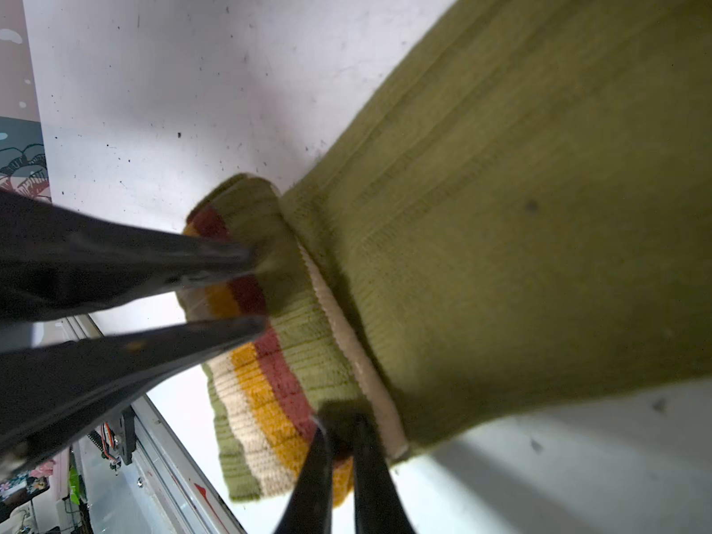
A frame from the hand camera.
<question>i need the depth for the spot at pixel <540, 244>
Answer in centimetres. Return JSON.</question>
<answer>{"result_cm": 6.3}</answer>
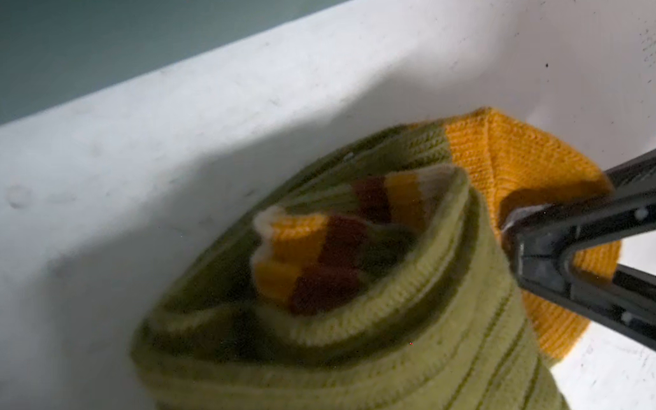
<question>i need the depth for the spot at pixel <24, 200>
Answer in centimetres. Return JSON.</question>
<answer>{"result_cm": 8.9}</answer>
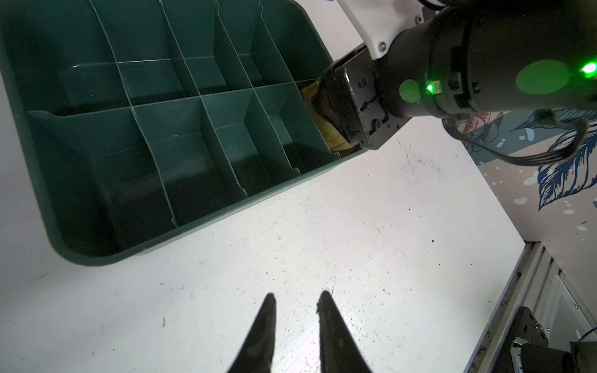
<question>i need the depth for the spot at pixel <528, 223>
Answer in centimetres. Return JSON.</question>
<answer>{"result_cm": 52.7}</answer>
